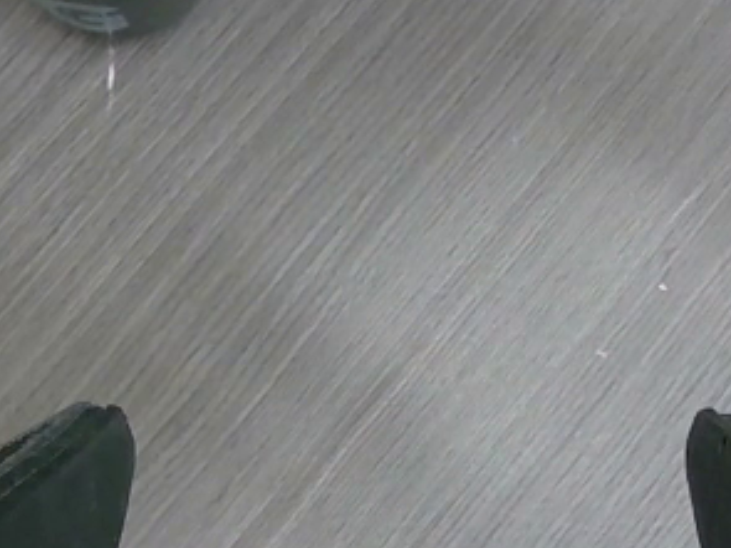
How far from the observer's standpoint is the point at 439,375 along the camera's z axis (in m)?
0.353

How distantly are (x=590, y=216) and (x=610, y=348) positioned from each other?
0.050 metres

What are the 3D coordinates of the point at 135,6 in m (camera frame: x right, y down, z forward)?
(-0.073, -0.085, 0.318)

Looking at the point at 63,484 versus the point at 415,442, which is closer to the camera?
the point at 63,484

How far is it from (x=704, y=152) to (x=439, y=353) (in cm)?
12.8

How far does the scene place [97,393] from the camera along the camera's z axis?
1.131ft

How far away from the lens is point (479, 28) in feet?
1.193

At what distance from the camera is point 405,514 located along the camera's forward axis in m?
0.348

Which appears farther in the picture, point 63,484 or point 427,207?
point 427,207

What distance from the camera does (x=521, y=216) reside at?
35.9 centimetres

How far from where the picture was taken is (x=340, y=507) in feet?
1.138

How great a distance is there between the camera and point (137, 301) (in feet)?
1.142

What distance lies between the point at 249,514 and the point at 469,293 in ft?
0.366

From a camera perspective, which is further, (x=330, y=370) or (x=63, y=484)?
(x=330, y=370)

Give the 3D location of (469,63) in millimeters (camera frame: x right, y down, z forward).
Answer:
(39, -78, 362)

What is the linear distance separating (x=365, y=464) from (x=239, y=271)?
83 mm

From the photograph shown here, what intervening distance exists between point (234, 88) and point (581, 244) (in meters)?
0.139

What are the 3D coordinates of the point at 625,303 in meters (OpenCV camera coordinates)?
(0.098, 0.011, 0.359)

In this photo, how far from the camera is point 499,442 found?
1.155 feet

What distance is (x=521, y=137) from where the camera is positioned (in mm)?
361

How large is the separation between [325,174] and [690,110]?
14.1cm
